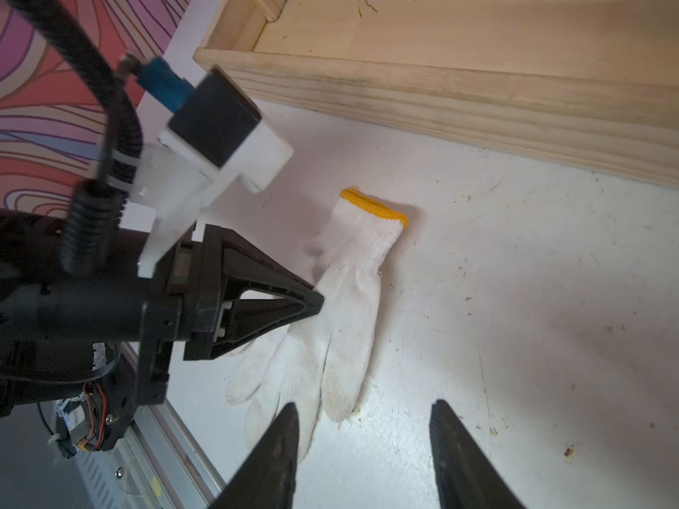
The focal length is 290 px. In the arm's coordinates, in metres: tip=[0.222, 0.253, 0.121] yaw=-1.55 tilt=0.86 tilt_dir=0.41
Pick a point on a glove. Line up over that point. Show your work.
Glove: at (348, 300)
Spot straight below the gripper: (434, 385)
Gap right in the image ≈ -0.061 m
Gap up in the image ≈ 0.055 m
Image right, in the arm's axes = (cos(yaw), sin(yaw)) = (cos(-1.55), sin(-1.55)) = (0.021, -1.000)
Image up, in the arm's axes = (-sin(yaw), cos(yaw)) = (1.000, 0.021)
Move = gap right × image right + gap up × image up = -0.061 × (0.021, -1.000) + 0.055 × (1.000, 0.021) = (0.054, 0.062) m
Goal = tip + move = (0.222, 0.253) + (0.054, 0.062) = (0.276, 0.315) m
Distance to move = √(0.054² + 0.062²) = 0.082 m
Already lined up (within 0.02 m)? 0.082 ≥ 0.02, so no
